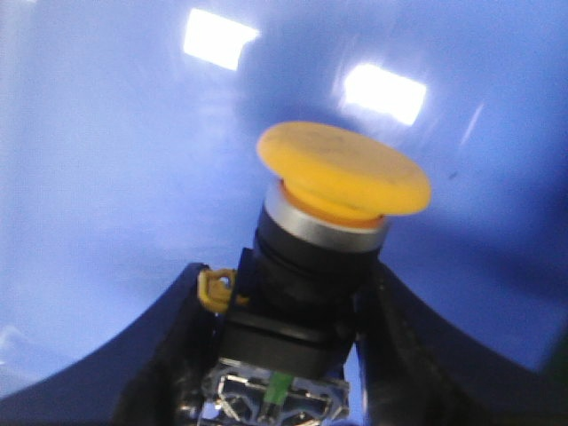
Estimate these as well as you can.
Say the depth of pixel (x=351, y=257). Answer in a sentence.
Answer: The z-distance from the camera to pixel (x=351, y=257) is 4.0 inches.
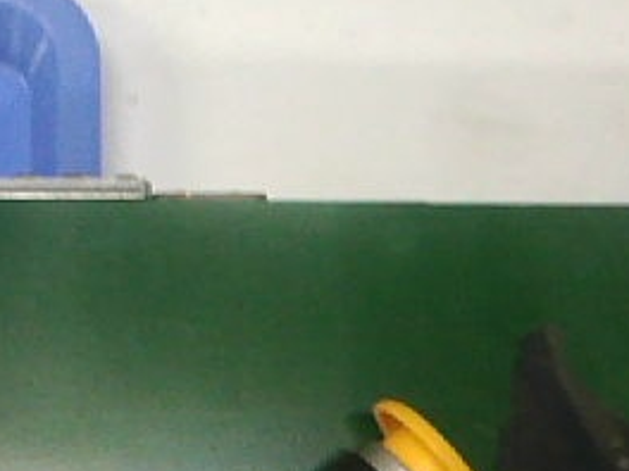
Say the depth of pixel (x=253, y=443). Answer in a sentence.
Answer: The z-distance from the camera to pixel (x=253, y=443) is 12.1 inches.
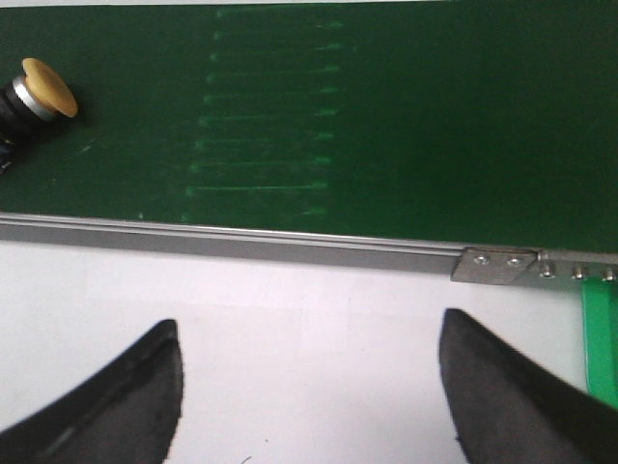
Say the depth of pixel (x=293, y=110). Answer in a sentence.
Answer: The z-distance from the camera to pixel (x=293, y=110) is 11.0 inches.
